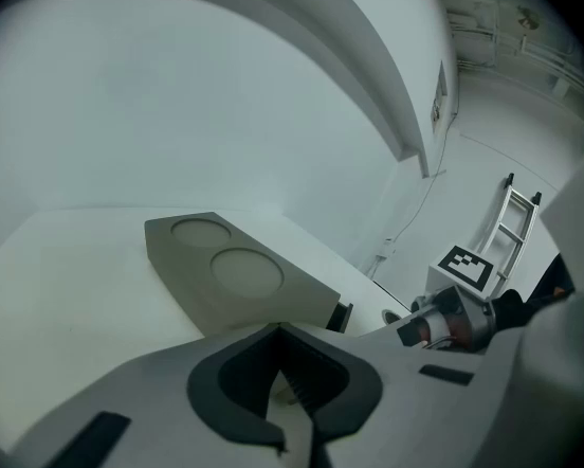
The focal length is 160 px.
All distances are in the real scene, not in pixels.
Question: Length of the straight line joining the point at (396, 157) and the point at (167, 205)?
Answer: 142.2 cm.

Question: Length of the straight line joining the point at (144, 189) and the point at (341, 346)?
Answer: 47.8 cm.

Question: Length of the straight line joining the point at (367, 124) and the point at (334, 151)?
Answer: 28.0 cm.

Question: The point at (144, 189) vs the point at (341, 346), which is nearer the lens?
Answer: The point at (341, 346).

